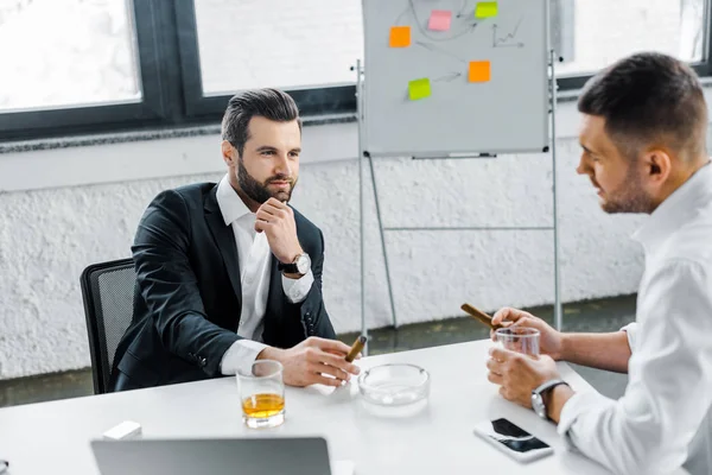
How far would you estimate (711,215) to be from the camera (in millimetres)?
1189

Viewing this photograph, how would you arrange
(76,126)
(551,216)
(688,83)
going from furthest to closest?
(551,216)
(76,126)
(688,83)

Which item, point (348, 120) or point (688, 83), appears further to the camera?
point (348, 120)

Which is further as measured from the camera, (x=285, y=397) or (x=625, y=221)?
(x=625, y=221)

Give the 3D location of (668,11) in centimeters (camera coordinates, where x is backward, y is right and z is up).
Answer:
(-370, 140, 102)

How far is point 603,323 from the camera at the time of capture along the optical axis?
353 cm

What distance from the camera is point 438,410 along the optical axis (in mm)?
1344

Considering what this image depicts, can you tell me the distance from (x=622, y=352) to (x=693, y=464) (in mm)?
313

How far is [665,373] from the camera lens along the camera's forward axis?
1.10 metres

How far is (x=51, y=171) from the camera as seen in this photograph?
3064 millimetres

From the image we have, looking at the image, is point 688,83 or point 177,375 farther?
point 177,375

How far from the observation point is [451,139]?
2.97 m

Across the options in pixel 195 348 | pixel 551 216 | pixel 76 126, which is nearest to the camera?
pixel 195 348

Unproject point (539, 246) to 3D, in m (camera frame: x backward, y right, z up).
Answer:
(-3.69, 0.82, -0.04)

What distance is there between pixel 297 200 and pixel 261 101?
1.38 meters

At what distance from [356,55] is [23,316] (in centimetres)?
168

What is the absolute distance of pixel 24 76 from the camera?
3105 millimetres

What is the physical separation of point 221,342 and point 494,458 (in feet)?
2.03

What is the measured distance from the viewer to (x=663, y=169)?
1.23 metres

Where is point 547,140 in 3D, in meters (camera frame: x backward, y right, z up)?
(-2.94, 0.68, 0.35)

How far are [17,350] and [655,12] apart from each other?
10.0 feet

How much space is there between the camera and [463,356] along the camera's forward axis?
5.14 ft

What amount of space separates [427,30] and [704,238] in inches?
76.2
